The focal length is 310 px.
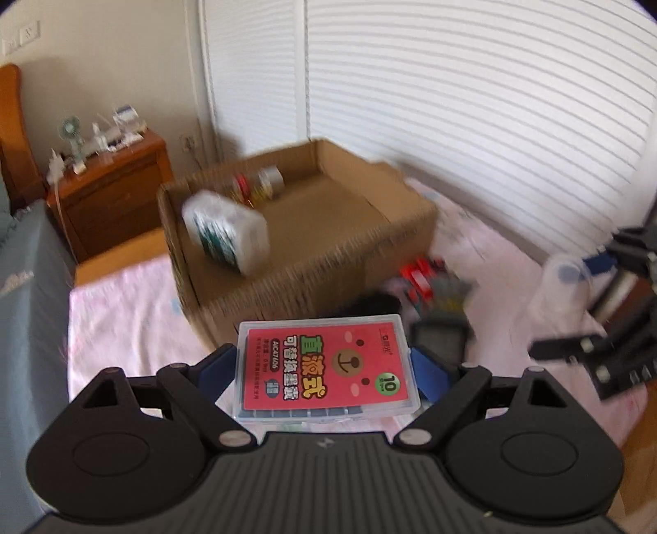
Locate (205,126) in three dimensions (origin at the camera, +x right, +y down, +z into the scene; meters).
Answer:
(-0.594, -0.748, 1.322)

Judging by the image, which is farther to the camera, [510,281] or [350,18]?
[350,18]

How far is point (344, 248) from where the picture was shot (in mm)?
244

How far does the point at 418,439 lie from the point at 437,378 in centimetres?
6.1

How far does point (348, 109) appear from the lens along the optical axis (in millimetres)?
645

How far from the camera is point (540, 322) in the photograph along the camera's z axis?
0.900 ft

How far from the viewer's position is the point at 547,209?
1.340ft

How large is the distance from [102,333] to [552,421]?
38.0 cm

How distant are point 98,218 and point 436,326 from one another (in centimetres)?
110.9

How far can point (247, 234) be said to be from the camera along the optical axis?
27.2 centimetres

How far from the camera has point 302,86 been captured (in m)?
0.705

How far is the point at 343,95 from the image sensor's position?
62.9cm

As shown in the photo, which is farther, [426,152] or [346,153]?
[426,152]

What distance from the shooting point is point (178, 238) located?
0.361 metres

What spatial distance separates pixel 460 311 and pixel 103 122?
146.7 centimetres

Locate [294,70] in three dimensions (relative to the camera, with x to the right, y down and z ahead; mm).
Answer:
(-84, -575, 718)

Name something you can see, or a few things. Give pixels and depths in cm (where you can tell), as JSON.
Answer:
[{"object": "bed", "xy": [33, 328]}, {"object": "red label", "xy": [327, 368], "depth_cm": 13.7}]

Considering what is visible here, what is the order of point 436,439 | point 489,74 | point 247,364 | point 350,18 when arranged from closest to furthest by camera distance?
point 436,439 < point 247,364 < point 489,74 < point 350,18
